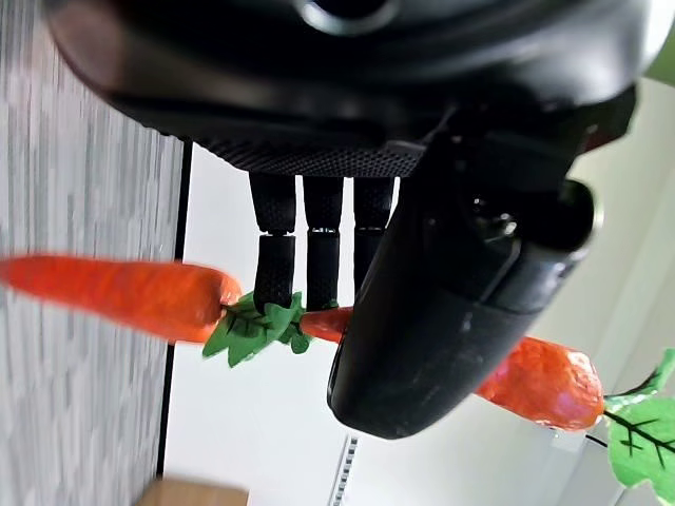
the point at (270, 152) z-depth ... 84 mm
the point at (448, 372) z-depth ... 70 mm
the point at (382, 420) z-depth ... 83 mm
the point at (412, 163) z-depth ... 86 mm
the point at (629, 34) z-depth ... 44 mm
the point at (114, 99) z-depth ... 63 mm
